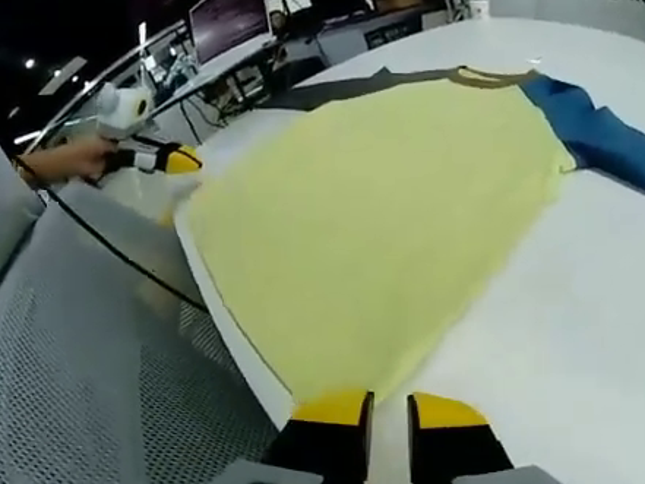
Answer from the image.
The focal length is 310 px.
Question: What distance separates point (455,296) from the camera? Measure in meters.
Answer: About 0.159 m.

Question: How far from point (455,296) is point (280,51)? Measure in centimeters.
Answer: About 322.8 cm.

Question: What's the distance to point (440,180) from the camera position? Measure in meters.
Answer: About 0.229 m.

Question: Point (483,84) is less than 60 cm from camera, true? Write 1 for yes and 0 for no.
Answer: 1

